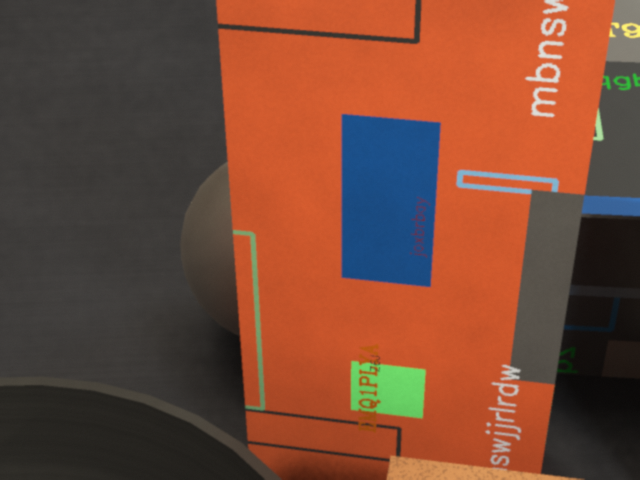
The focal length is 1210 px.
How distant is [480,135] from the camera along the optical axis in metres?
0.28

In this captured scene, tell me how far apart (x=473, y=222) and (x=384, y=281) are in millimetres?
30

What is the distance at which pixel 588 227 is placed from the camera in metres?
0.37

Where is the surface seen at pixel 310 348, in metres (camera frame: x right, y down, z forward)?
(-0.003, 0.029, 0.328)

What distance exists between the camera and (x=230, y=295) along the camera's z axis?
38.6cm

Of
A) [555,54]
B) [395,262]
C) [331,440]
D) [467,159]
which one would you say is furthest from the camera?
[331,440]

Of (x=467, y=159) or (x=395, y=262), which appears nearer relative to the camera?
(x=467, y=159)

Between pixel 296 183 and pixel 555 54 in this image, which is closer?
pixel 555 54

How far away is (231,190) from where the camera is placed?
29.9 cm

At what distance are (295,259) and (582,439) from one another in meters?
0.13

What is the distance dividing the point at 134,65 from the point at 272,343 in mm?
275

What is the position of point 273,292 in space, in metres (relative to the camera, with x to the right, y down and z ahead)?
(-0.012, 0.014, 0.318)

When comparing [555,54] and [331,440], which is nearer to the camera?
[555,54]

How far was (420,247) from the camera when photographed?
11.80 inches

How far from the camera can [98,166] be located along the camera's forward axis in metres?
0.51

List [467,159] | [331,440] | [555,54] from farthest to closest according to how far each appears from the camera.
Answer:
[331,440] > [467,159] > [555,54]

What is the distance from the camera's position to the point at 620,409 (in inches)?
15.62

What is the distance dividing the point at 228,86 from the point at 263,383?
97mm

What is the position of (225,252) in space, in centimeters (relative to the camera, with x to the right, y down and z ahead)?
(-3.0, 0.4, 38.3)

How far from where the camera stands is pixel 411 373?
0.33 metres

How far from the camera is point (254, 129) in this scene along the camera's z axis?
0.939ft

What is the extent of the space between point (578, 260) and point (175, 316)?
5.73 inches

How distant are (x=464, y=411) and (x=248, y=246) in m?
0.08
